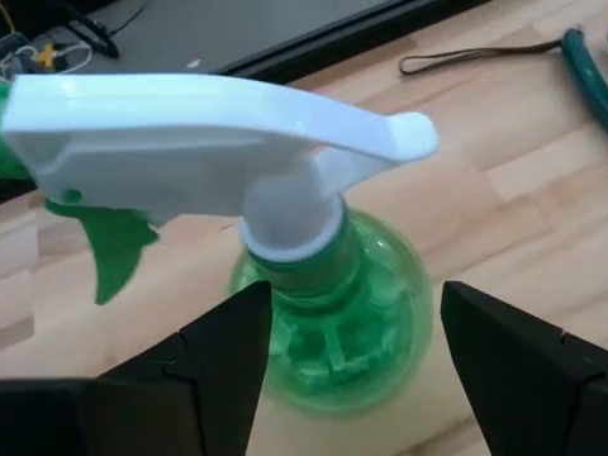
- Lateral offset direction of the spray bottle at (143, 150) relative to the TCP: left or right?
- Hmm, left.
